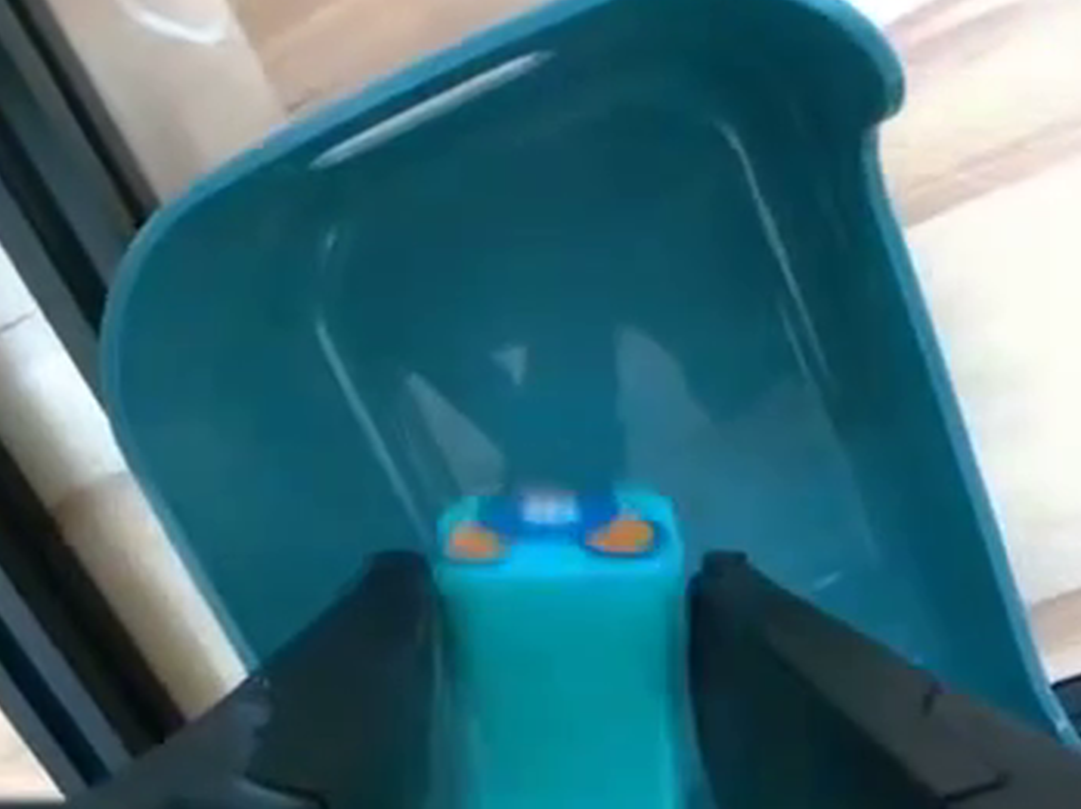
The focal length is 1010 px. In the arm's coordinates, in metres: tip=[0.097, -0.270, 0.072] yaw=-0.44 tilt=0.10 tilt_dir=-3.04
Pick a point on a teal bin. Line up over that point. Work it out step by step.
Teal bin: at (540, 274)
Going straight down, the gripper lands at: (563, 594)
Offset right in the image ≈ -0.004 m
Offset up in the image ≈ 0.016 m
Image right, in the arm's axes = (cos(yaw), sin(yaw)) = (cos(-0.44), sin(-0.44)) = (0.905, -0.426)
Image up, in the arm's axes = (-sin(yaw), cos(yaw)) = (0.426, 0.905)
Move = offset right × image right + offset up × image up = -0.004 × (0.905, -0.426) + 0.016 × (0.426, 0.905) = (0.003, 0.016) m
New position = tip + move = (0.097, -0.270) + (0.003, 0.016) = (0.100, -0.254) m
Length of the move = √(0.003² + 0.016²) = 0.016 m
Lined up before moving (within 0.02 m)? 0.016 < 0.02, so yes
